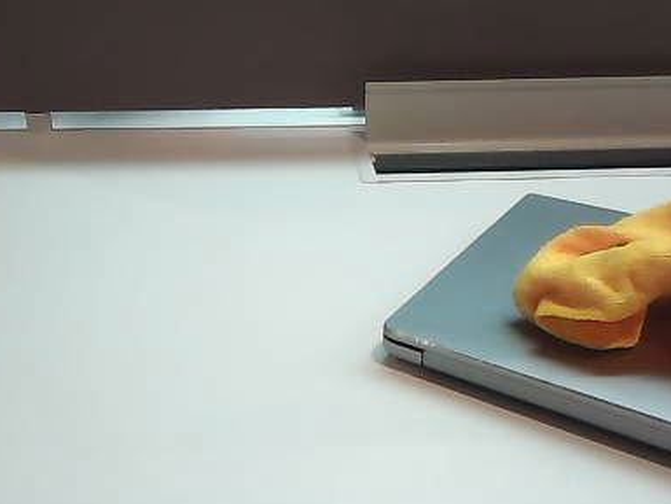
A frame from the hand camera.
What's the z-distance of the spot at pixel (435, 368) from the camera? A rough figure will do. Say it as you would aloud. forty-one centimetres
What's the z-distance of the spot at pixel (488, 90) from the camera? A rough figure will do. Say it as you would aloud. seventy-four centimetres
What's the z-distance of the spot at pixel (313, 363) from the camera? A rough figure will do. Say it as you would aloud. forty-two centimetres
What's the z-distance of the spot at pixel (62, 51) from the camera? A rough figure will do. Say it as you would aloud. seventy-three centimetres
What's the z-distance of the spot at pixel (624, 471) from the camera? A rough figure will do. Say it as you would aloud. thirty-five centimetres
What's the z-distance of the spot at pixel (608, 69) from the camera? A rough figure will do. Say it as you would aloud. seventy-seven centimetres
